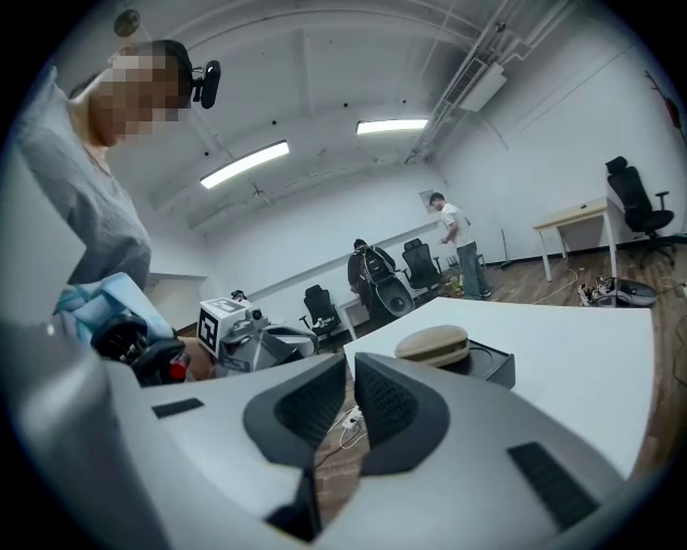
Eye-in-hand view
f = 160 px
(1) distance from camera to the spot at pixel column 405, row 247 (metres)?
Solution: roughly 3.11 metres
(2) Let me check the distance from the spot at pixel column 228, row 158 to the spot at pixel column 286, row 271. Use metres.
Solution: roughly 2.22 metres
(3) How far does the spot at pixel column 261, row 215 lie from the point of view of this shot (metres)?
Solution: roughly 3.11 metres
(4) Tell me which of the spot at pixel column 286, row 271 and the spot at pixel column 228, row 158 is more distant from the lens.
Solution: the spot at pixel column 286, row 271
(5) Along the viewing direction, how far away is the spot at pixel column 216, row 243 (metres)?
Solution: roughly 2.99 metres
